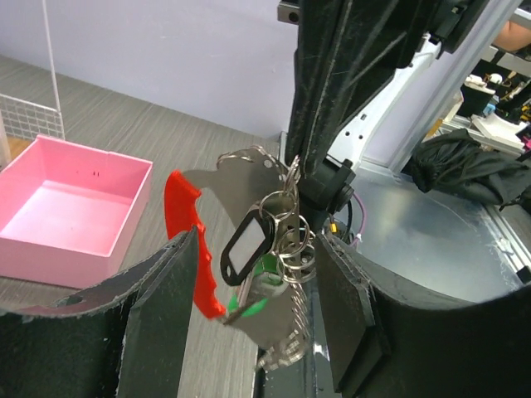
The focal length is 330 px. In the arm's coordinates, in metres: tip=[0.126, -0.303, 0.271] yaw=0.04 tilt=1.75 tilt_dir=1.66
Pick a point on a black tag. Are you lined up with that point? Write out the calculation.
Black tag: pixel (246, 240)
Where the gripper would land if it went straight down: (256, 247)
Gap right in the picture ≈ -0.004 m
Gap up in the picture ≈ 0.005 m
Picture right, in the arm's axes = (cos(yaw), sin(yaw)) = (cos(0.04), sin(0.04)) = (0.999, 0.040)
Picture up, in the arm's axes = (-sin(yaw), cos(yaw)) = (-0.040, 0.999)
Move = gap right × picture right + gap up × picture up = -0.004 × (0.999, 0.040) + 0.005 × (-0.040, 0.999) = (-0.004, 0.005) m
New position = tip + move = (0.126, -0.303) + (-0.004, 0.005) = (0.122, -0.298) m
Length of the move = √((-0.004)² + 0.005²) = 0.006 m
Lined up (within 0.02 m)? 0.006 < 0.02, so yes
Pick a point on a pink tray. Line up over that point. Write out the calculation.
Pink tray: pixel (65, 207)
Where the gripper would land if it went straight down: (256, 247)
Gap right in the picture ≈ -0.206 m
Gap up in the picture ≈ 0.232 m
Picture right, in the arm's axes = (cos(yaw), sin(yaw)) = (cos(0.04), sin(0.04)) = (0.999, 0.040)
Picture up, in the arm's axes = (-sin(yaw), cos(yaw)) = (-0.040, 0.999)
Move = gap right × picture right + gap up × picture up = -0.206 × (0.999, 0.040) + 0.232 × (-0.040, 0.999) = (-0.215, 0.224) m
New position = tip + move = (0.126, -0.303) + (-0.215, 0.224) = (-0.089, -0.079) m
Length of the move = √((-0.215)² + 0.224²) = 0.310 m
Lined up already (within 0.02 m)? 0.310 ≥ 0.02, so no
